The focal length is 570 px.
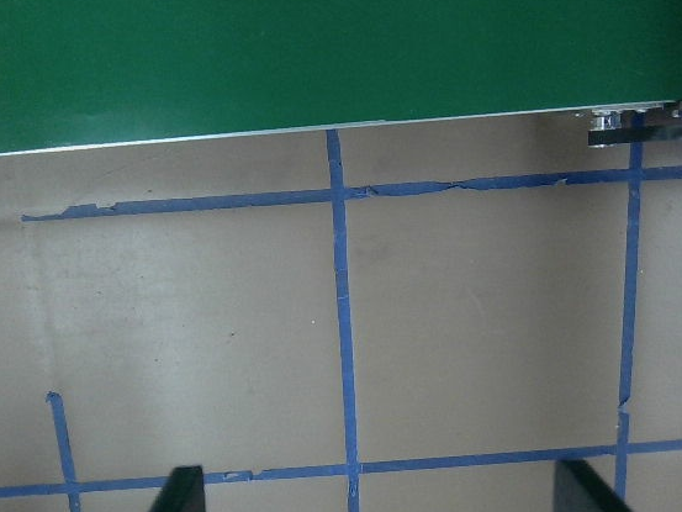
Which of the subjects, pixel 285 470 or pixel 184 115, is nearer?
pixel 184 115

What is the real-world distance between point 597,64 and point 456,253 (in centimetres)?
16.8

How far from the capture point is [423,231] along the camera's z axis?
1.515 feet

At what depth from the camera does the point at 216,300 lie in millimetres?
466

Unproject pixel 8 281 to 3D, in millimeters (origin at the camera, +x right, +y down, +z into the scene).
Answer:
(-268, 21, 456)

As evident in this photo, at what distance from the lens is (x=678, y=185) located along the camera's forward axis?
46.2 centimetres

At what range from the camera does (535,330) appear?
0.480m

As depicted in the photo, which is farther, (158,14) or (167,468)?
(167,468)

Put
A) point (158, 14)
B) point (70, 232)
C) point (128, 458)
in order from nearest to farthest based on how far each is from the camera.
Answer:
point (158, 14)
point (70, 232)
point (128, 458)

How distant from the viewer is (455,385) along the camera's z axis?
48.7cm

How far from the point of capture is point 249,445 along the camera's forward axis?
490 mm

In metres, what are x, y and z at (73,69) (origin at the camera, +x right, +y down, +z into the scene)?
(-0.169, -0.118, 0.362)

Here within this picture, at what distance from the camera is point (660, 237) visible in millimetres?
470

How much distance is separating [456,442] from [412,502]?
69 millimetres

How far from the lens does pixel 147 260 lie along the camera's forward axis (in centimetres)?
45.8

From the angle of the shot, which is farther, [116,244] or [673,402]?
[673,402]

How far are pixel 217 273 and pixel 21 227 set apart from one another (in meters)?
0.157

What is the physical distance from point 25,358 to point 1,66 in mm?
236

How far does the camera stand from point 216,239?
1.499 feet

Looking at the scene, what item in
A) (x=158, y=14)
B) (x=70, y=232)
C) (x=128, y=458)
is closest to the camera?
(x=158, y=14)

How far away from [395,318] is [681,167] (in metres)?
0.257

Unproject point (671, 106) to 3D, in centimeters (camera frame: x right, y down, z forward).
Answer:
(21.8, -9.9, 38.3)

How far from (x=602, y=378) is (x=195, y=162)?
0.382 metres
